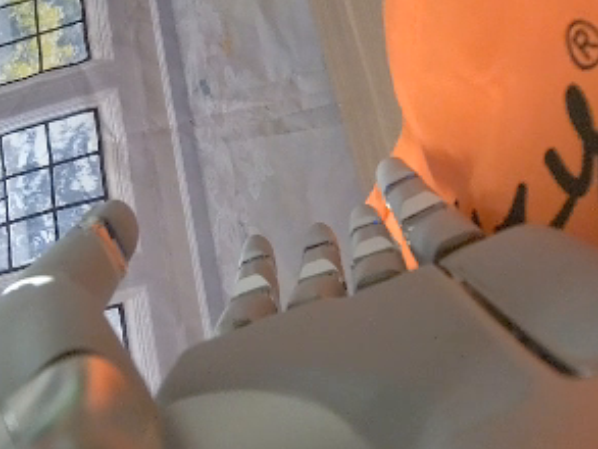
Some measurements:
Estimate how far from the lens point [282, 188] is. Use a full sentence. Measured from the camera, point [282, 188] is 21.1 inches away.
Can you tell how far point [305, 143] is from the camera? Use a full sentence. Seen from the camera, point [305, 143] lies at a depth of 21.5 inches.
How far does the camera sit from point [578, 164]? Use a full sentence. The depth of point [578, 164] is 4.8 inches.
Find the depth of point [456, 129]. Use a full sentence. In camera coordinates, point [456, 129] has a depth of 6.6 inches.
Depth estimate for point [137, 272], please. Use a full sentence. Looking through the camera, point [137, 272] is about 20.3 inches away.
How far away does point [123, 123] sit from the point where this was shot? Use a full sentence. Measured from the camera, point [123, 123] is 21.3 inches away.
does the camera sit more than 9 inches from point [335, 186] yes
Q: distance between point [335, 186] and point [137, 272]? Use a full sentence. The distance from point [335, 186] to point [137, 272] is 9.8 inches.
